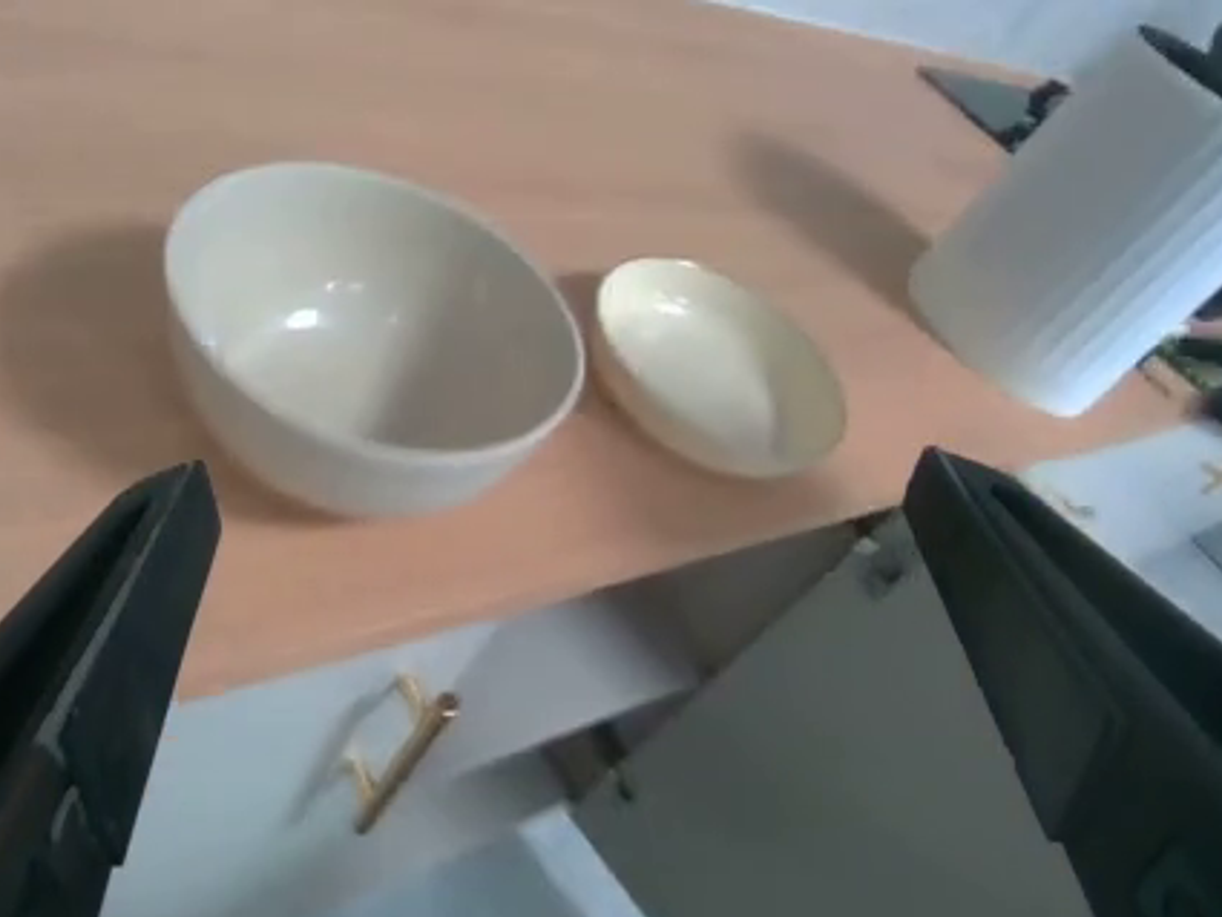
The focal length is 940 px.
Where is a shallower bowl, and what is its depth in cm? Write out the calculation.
Position in the image: (723, 363)
Edges: (595, 295), (830, 451)
Span in pixels = √((830 − 595)² + (451 − 295)²) = 282 px
Real span ≈ 13.1 cm
Depth = focal length × real span ÷ span in pixels = 940 × 13.1 ÷ 282 = 43.7 cm
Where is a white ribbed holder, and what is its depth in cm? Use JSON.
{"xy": [1122, 214], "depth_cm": 50.3}
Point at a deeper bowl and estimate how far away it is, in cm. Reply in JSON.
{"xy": [372, 329], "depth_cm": 36.2}
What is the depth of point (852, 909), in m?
0.822
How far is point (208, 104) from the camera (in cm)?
42.9
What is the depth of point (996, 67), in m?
1.069
